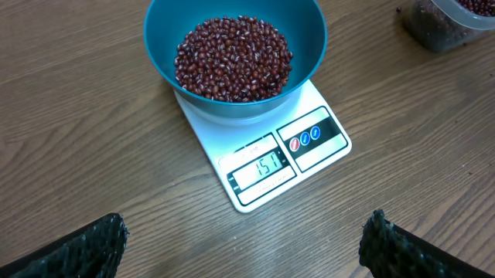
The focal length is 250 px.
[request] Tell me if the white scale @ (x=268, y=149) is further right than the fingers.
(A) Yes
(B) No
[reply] (A)
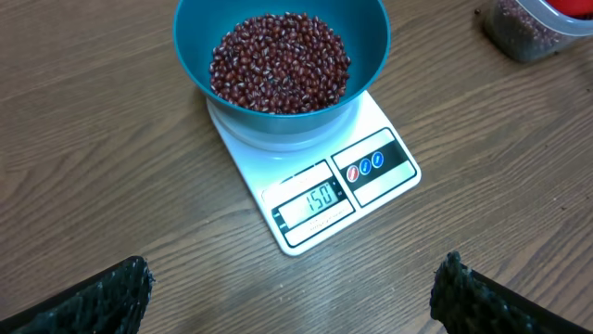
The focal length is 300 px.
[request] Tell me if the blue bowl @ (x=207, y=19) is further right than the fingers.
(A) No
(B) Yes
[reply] (A)
